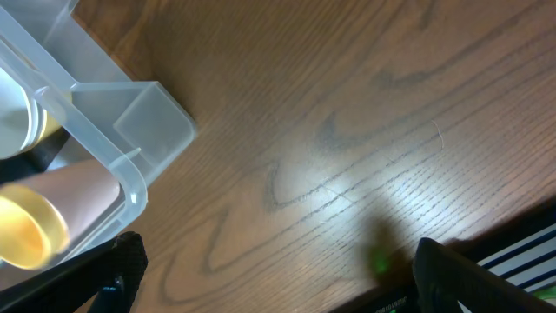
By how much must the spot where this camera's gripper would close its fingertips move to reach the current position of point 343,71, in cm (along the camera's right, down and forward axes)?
(6.1, -11.0, 15.7)

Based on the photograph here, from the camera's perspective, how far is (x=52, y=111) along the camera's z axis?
15.0 centimetres

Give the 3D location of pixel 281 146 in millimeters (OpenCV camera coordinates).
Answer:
(6, -9, 287)

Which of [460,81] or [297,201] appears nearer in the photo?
[460,81]

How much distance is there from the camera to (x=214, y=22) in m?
0.254

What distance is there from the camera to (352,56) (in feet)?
0.808

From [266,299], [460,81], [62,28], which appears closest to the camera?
[460,81]

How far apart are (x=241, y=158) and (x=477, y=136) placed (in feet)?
0.735

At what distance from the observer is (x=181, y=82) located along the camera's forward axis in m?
0.280

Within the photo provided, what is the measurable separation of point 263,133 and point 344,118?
0.080 m

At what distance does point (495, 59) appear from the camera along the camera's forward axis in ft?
0.752

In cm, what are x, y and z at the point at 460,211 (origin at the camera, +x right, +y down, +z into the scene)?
(18.6, 5.7, 28.1)

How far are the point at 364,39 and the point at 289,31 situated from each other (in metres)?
0.065

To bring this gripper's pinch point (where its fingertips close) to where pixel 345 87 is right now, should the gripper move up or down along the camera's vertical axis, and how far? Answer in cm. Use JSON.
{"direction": "up", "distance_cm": 9.7}

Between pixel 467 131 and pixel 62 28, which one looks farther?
pixel 62 28

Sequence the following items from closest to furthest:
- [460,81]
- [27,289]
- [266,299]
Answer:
[27,289] → [460,81] → [266,299]

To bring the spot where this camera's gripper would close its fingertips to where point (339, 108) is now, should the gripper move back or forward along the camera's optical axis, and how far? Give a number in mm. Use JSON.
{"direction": "forward", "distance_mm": 169}

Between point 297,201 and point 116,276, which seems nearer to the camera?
point 116,276

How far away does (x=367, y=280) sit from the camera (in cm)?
33.0

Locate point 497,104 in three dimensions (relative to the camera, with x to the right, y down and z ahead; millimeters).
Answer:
(192, -44, 241)

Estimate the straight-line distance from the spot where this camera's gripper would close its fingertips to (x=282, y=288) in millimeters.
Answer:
294

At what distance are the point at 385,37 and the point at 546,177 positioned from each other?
0.197 m

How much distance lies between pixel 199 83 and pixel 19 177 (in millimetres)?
226

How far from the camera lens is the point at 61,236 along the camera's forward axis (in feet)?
0.745

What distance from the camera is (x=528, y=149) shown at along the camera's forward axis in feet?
0.820

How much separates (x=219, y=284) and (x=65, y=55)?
0.320 meters

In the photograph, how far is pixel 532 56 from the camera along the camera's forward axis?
0.736ft
